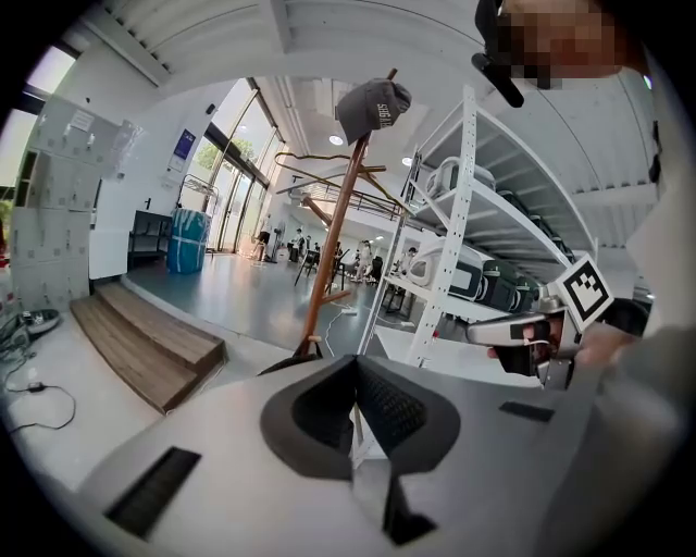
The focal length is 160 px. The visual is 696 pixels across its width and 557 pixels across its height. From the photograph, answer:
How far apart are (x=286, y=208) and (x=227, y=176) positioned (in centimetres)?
240.2

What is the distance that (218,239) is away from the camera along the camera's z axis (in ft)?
12.263

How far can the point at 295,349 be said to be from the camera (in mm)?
1162

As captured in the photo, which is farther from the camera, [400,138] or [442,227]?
[400,138]

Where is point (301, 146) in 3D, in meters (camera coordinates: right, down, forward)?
(-1.972, -5.300, 5.481)

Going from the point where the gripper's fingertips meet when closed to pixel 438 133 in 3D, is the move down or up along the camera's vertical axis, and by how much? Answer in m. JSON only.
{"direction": "up", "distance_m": 0.919}

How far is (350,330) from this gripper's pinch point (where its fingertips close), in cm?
180.2

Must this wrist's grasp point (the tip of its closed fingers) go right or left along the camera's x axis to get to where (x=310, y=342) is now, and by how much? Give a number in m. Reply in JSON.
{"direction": "left", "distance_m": 0.123}

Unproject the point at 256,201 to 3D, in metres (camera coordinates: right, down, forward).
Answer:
(-3.215, -2.559, 4.863)

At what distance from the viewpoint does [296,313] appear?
1.851m

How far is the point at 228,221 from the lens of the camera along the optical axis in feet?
13.003

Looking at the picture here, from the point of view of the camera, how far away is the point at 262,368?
3.666ft

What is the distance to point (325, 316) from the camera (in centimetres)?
204.2

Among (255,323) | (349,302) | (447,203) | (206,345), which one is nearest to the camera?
(447,203)

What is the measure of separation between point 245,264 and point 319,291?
4.046 metres

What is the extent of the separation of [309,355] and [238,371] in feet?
3.610

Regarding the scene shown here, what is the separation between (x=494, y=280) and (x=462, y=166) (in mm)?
581

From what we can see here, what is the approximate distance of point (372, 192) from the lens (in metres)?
5.468

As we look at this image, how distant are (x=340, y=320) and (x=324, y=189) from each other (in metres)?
5.702

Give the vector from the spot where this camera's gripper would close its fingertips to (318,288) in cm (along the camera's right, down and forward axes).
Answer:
(-9.6, -2.0, 33.0)

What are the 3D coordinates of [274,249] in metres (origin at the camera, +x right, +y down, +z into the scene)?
(-2.592, -0.925, 5.275)

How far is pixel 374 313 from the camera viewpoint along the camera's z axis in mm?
1082

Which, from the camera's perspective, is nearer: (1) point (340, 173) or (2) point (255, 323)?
(1) point (340, 173)

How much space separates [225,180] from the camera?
3303 mm

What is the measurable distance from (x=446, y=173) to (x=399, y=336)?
0.972 meters

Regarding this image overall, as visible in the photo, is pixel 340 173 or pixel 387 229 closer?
pixel 340 173

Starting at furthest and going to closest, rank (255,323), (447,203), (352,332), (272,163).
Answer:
(272,163)
(352,332)
(255,323)
(447,203)
